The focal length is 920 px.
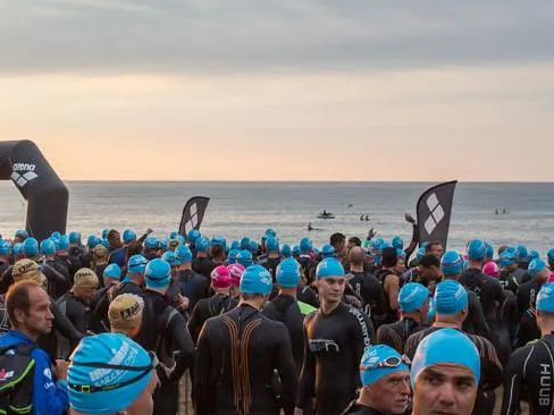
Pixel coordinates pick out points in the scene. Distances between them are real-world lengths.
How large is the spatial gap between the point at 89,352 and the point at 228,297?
697cm

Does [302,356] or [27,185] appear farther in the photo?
[27,185]

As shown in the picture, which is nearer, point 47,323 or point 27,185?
point 47,323

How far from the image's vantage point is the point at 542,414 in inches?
245

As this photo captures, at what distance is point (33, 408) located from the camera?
5115 mm

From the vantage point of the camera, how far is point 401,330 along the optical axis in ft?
25.1

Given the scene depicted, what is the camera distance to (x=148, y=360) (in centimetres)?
296

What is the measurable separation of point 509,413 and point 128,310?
8.54ft

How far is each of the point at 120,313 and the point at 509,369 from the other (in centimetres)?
265

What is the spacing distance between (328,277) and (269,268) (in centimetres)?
747

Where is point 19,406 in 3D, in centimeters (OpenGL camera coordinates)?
(-146, -115, -509)

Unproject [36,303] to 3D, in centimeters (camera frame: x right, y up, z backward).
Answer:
(-140, -57, -524)

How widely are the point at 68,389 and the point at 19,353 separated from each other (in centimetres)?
239

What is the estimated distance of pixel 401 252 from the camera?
22159 mm

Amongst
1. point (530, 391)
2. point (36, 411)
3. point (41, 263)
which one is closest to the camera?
point (36, 411)

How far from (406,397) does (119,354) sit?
236cm

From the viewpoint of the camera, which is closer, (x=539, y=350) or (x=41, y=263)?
(x=539, y=350)

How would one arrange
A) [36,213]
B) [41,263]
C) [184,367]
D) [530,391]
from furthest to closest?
[36,213], [41,263], [184,367], [530,391]

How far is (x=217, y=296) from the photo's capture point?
34.9ft

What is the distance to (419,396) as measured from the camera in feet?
11.5

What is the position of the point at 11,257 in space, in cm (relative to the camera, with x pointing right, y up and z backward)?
(-434, -84, -1465)

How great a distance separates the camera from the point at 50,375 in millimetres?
5252

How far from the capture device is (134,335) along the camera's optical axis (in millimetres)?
6498
